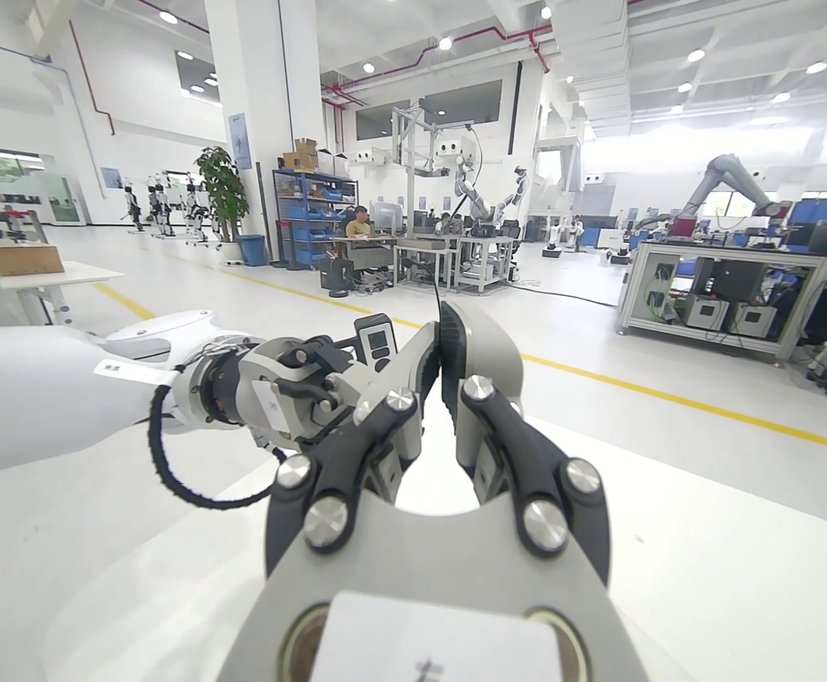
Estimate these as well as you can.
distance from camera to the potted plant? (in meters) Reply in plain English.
Relative to the camera, the potted plant sits at a depth of 4.41 m.

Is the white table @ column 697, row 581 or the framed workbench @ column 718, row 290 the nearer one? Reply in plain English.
Comparing the white table with the framed workbench, the nearer to the camera is the white table.

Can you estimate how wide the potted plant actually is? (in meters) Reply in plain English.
The breadth of the potted plant is about 0.57 m.

